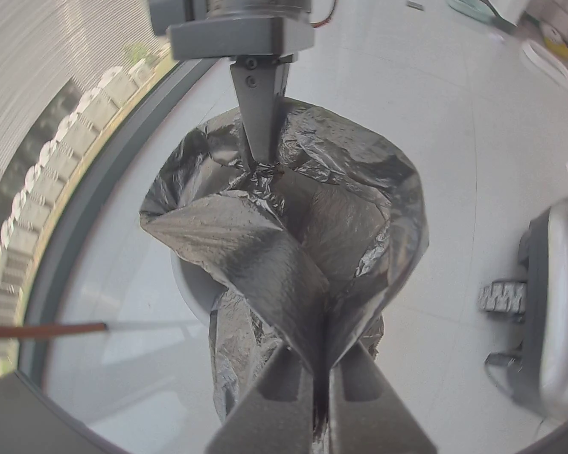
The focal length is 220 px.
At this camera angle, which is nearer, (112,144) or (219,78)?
(112,144)

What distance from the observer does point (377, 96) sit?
1.840ft

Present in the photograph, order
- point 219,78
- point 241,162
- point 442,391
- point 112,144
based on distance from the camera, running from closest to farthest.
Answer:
1. point 241,162
2. point 442,391
3. point 112,144
4. point 219,78

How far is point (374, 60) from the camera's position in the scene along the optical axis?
0.62 meters

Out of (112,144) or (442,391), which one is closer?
(442,391)

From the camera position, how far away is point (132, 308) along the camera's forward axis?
1.471 feet

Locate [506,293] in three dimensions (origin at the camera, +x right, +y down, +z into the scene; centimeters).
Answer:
(38.5, 13.1, 27.0)

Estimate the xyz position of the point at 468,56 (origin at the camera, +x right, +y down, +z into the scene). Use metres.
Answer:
(0.833, -0.777, 0.617)

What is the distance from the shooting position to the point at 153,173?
55.4 cm

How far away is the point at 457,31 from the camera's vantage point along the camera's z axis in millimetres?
692

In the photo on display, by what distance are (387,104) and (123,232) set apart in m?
0.81

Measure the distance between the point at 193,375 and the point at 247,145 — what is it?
0.47m

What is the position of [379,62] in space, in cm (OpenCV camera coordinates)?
(32.8, -58.9, 61.4)

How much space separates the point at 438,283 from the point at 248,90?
1.596 ft

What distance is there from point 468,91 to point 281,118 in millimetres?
907

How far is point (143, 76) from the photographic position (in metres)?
0.54

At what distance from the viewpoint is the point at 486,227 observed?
0.41m

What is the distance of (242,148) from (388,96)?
25.25 inches

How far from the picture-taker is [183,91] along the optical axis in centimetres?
61.5

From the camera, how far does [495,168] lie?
0.45 metres

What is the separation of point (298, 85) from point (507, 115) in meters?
0.79

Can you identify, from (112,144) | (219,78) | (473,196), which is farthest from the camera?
(219,78)

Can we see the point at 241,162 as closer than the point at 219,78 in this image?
Yes
